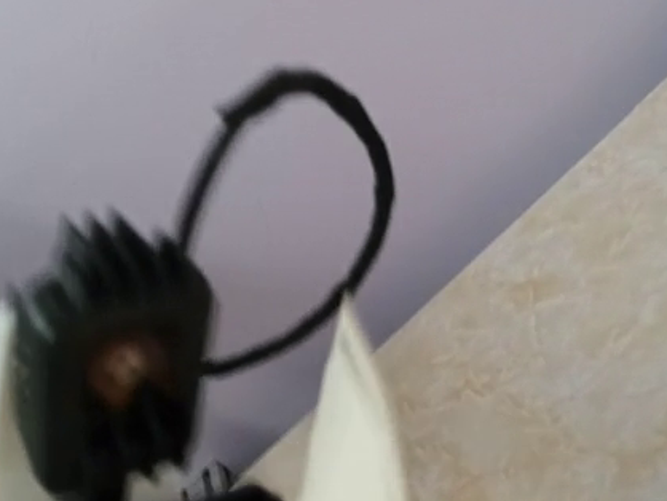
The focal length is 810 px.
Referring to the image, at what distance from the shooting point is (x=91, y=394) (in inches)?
5.92

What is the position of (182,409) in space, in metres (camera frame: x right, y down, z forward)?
(-0.031, 0.033, 0.167)

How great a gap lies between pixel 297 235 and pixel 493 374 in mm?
219

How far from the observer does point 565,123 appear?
0.723 metres

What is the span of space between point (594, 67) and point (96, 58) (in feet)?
1.421

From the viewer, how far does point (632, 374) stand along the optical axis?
1.542 ft

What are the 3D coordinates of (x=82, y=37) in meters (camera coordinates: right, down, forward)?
(-0.191, -0.161, 0.597)

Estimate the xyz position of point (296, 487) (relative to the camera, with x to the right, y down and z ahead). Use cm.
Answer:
(-3.0, 18.7, 62.8)

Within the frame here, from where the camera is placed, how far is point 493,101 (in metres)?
0.699

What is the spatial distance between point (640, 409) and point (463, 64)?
34.9cm

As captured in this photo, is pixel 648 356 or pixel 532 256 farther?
pixel 532 256

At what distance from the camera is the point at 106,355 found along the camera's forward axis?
0.147 metres

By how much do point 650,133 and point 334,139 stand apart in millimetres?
261

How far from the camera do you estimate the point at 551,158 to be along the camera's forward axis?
0.731 m

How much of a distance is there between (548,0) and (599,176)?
166mm

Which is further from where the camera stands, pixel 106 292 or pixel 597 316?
pixel 597 316

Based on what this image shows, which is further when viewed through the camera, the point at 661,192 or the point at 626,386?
the point at 661,192

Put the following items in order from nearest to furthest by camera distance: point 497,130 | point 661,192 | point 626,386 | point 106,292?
1. point 106,292
2. point 626,386
3. point 661,192
4. point 497,130

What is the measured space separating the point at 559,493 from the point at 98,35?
45.9 cm

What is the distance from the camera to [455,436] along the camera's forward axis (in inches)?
21.43

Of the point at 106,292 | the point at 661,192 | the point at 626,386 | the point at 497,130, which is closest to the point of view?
the point at 106,292

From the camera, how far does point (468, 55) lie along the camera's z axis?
2.227 ft

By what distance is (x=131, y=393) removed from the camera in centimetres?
15.5
